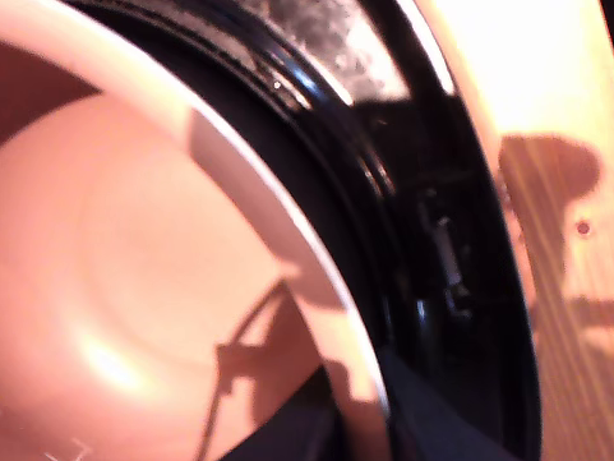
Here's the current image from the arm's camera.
The distance from the camera to the spot at pixel [415, 414] is 9.6 cm.
From the viewpoint of this photo, the spot at pixel [359, 420] is 9.9 cm away.
The spot at pixel [314, 415] sits 9.8 cm from the camera.
From the lens, the spot at pixel [329, 350] is about 9.6 cm away.
In this image, the depth of the spot at pixel [405, 400] is roughly 10.2 cm.
